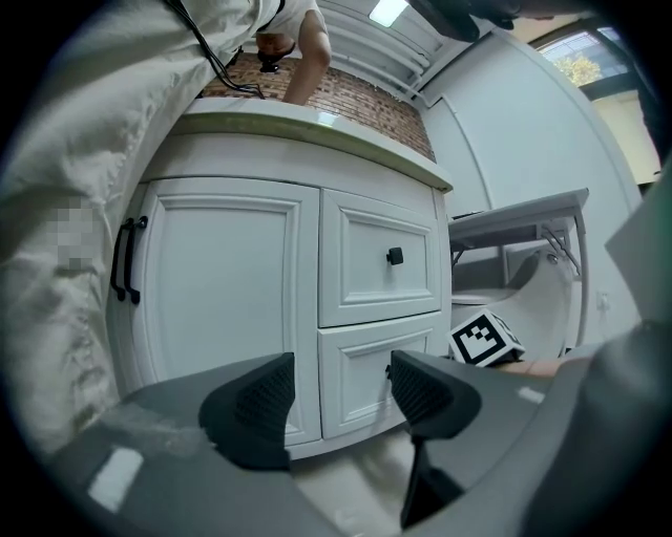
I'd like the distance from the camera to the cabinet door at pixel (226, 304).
179 mm
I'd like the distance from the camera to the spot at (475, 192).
840 mm
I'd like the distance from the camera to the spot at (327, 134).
218 mm
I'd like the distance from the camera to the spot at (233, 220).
187 mm
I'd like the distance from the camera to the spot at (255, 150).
197 mm
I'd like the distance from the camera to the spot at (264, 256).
202 mm
